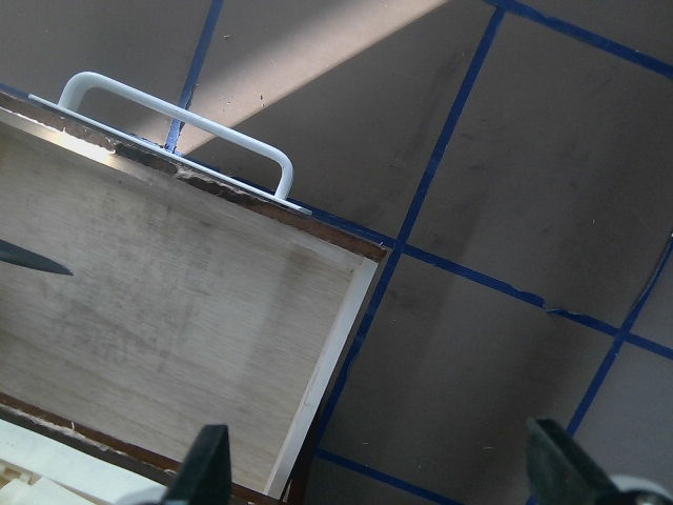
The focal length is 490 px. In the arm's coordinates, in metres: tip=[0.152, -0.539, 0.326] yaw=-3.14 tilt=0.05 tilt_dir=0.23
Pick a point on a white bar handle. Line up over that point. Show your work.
White bar handle: at (82, 81)
Going straight down, the gripper lands at: (369, 275)
Error right in the image ≈ -0.188 m
Error up in the image ≈ 0.157 m
Image right, in the arm's axes = (cos(yaw), sin(yaw)) = (cos(-3.14), sin(-3.14)) = (-1.000, -0.002)
Image up, in the arm's axes = (-sin(yaw), cos(yaw)) = (0.002, -1.000)
Move = error right * image right + error up * image up = -0.188 * (-1.000, -0.002) + 0.157 * (0.002, -1.000) = (0.188, -0.157) m
Goal = tip + move = (0.152, -0.539) + (0.188, -0.157) = (0.340, -0.696) m
Distance to move = sqrt(0.188^2 + (-0.157)^2) = 0.245 m
Lined up before the move (within 0.02 m)? 0.245 >= 0.02, so no
